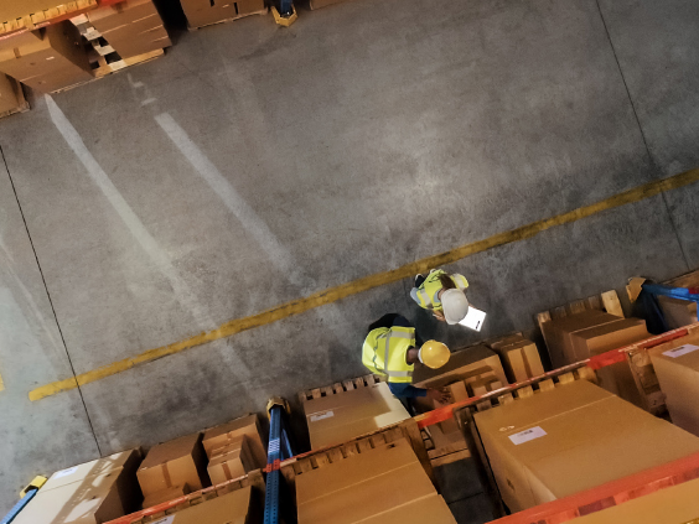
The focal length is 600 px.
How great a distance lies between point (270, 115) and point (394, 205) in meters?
1.60

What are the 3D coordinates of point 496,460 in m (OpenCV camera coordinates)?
(0.98, 1.32, 3.98)

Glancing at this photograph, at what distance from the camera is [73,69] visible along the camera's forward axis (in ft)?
18.9

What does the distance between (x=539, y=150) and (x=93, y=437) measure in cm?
555

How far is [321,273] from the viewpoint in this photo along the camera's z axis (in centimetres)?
626

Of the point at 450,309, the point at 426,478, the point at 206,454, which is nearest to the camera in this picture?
the point at 426,478

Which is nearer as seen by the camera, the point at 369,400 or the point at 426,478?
the point at 426,478

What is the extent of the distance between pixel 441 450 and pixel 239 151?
3.57 metres

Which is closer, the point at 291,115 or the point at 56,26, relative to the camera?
the point at 56,26

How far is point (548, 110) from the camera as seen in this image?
6429 mm

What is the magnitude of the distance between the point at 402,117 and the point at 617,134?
2.35 m

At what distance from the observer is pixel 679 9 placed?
21.6 feet

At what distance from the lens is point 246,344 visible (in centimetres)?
623

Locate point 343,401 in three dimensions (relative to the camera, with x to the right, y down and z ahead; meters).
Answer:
(-0.05, 1.28, 5.47)

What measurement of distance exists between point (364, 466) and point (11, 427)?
13.8 feet

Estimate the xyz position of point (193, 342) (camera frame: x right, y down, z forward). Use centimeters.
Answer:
(-161, 83, 623)

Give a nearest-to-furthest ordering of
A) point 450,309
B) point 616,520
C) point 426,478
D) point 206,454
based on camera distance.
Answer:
point 616,520
point 426,478
point 450,309
point 206,454

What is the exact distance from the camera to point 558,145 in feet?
21.1

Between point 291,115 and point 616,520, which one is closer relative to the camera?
point 616,520

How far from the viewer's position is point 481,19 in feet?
21.1

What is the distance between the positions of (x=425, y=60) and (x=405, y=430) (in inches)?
156

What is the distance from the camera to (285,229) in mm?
6268

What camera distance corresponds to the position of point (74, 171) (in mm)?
6258
